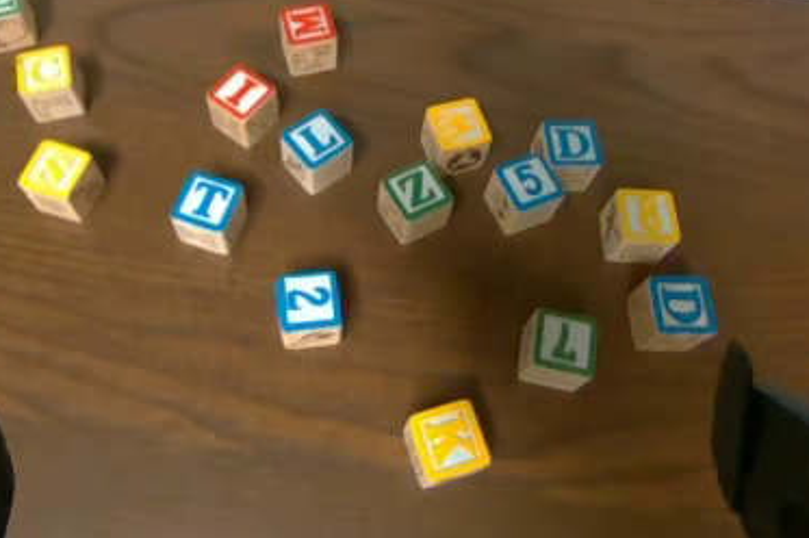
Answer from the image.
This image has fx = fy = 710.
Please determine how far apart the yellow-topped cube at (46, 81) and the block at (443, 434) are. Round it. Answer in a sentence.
From the yellow-topped cube at (46, 81) to the block at (443, 434) it is 29 cm.
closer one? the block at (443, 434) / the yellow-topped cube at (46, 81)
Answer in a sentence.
The block at (443, 434) and the yellow-topped cube at (46, 81) differ in depth, and the closer of them is the block.
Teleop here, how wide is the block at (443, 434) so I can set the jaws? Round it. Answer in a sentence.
The span of the block at (443, 434) from edge to edge is 3 cm.
